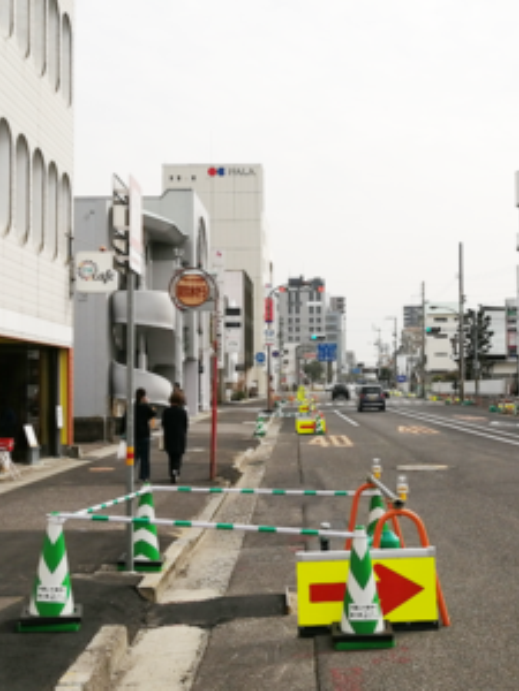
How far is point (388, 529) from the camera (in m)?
6.406
